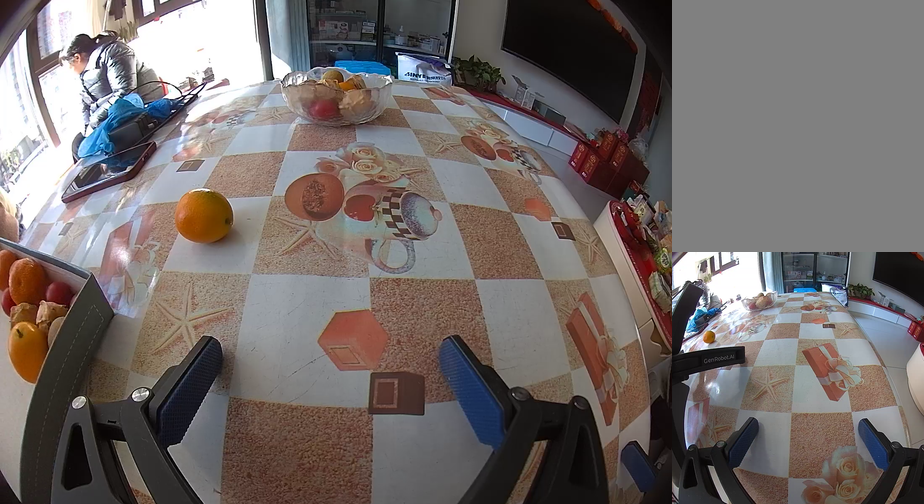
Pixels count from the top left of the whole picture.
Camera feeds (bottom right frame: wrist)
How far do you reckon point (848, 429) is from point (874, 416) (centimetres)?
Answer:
3.4 cm
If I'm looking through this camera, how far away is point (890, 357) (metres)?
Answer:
0.969 m
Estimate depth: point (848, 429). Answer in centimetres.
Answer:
10.2 cm
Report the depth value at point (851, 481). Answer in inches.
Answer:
2.7 in
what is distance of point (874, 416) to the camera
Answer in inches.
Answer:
4.1 in
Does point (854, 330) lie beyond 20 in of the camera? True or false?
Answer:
False
